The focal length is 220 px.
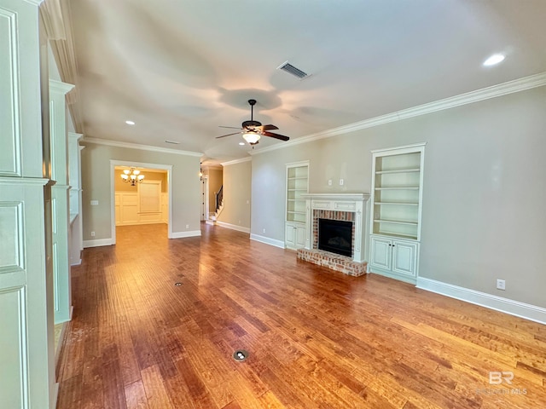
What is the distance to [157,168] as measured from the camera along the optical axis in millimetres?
7148

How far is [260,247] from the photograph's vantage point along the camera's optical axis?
6.50 metres

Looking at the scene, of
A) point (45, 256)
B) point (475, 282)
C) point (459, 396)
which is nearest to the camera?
point (45, 256)

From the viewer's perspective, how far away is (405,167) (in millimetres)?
4340

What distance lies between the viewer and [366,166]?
466cm

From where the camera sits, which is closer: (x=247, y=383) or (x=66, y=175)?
(x=247, y=383)

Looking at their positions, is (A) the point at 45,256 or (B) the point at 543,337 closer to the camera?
(A) the point at 45,256

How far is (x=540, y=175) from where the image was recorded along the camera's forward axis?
284cm

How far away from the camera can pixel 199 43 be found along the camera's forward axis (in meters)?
2.28

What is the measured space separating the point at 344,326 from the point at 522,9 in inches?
133

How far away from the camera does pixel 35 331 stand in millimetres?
1301

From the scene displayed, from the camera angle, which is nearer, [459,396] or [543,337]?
[459,396]

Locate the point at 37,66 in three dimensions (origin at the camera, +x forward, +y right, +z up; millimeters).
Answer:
(1266, -1342, 789)

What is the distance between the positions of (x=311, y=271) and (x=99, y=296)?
358 cm

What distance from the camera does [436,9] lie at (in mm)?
1838

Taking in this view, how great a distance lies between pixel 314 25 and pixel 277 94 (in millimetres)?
1344

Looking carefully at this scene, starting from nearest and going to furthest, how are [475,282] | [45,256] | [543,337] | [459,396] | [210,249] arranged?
[45,256] < [459,396] < [543,337] < [475,282] < [210,249]

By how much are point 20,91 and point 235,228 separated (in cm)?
838

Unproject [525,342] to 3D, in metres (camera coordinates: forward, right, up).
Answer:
(2.43, 2.76, -1.50)

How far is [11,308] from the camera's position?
122 cm

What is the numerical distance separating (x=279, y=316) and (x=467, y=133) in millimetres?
3863

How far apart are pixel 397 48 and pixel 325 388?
3.27 meters

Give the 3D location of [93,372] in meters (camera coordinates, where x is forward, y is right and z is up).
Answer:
(1.92, -1.55, -1.45)
